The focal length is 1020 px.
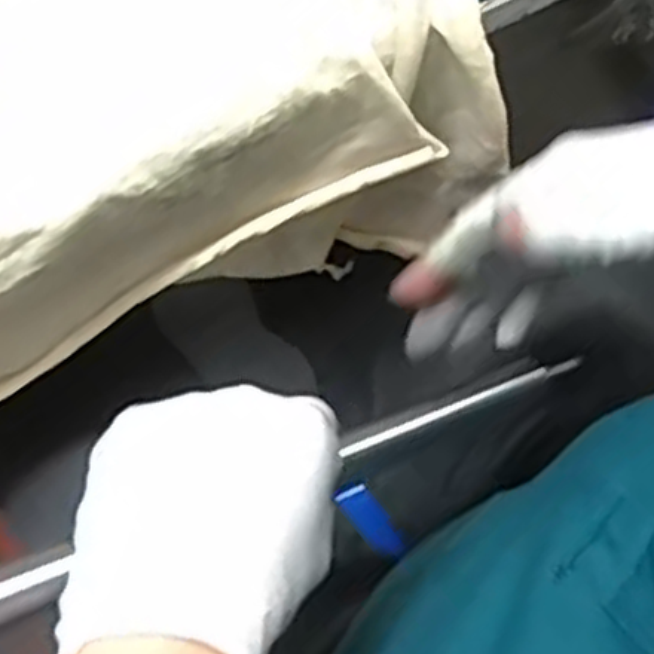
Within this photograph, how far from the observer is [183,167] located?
0.364 metres

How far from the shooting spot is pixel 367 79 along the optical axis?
36.9 centimetres

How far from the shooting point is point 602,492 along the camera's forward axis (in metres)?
0.265

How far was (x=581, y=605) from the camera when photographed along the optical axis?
0.805ft

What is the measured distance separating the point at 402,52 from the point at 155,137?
95mm

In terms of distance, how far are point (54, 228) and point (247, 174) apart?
2.90 inches

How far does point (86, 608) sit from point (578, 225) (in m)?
0.195

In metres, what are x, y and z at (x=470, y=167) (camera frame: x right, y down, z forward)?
(0.061, -0.068, 0.427)

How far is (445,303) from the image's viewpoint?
0.398 meters

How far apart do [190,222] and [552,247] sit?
0.463 feet

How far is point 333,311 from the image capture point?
2.133ft

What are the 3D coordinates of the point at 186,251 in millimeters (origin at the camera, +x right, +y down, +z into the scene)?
(-56, -31, 410)

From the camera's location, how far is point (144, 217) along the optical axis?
1.228 feet

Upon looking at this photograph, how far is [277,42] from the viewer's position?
36.3 cm

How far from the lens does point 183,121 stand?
1.180 ft

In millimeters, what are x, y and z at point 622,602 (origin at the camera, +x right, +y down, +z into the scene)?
(68, 62, 240)
